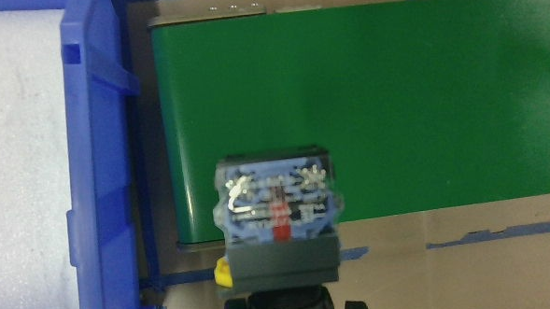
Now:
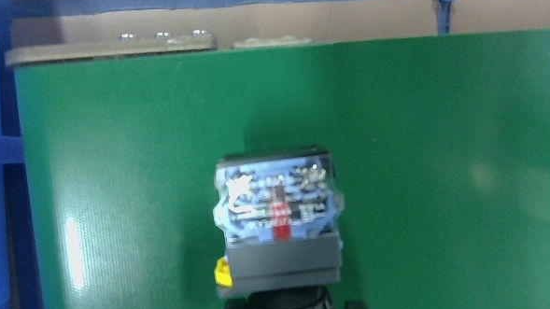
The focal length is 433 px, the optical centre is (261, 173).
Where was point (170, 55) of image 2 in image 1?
[240, 19]
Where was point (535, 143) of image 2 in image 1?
[459, 66]
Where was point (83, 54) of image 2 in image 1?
[192, 20]
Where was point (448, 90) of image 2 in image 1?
[404, 35]
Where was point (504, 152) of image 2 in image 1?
[440, 73]
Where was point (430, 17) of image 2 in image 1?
out of view
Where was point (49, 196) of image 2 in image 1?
[175, 102]
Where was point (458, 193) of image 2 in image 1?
[412, 98]
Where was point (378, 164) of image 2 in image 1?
[363, 81]
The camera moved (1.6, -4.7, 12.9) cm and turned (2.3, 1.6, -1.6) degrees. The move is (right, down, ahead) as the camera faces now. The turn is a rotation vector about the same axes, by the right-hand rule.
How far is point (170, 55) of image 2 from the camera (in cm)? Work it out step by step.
Match in image 1: (240, 19)
Lens distortion: small
Corrected for the turn = (240, 19) rotated by (-2.3, -1.6, 1.6) degrees = (232, 37)
Shift in x = 232 − 170 = 62 px
Pixels from centre = 232 − 261 = -29 px
Depth = (focal length × move right − pixels from centre × move ahead) / shift = (433 × 1.6 − (-29) × 12.9) / 62 = (692.8 − (-374.1)) / 62 = 1066.9 / 62 = 17.2 cm
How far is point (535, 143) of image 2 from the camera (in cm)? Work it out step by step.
Match in image 1: (459, 66)
Lens distortion: small
Corrected for the turn = (459, 66) rotated by (-2.3, -1.6, 1.6) degrees = (446, 91)
Shift in x = 446 − 535 = -89 px
Pixels from centre = 446 − 261 = 185 px
Depth = (focal length × move right − pixels from centre × move ahead) / shift = (433 × 1.6 − 185 × 12.9) / (-89) = (692.8 − 2386.5) / (-89) = -1693.7 / (-89) = 19.0 cm
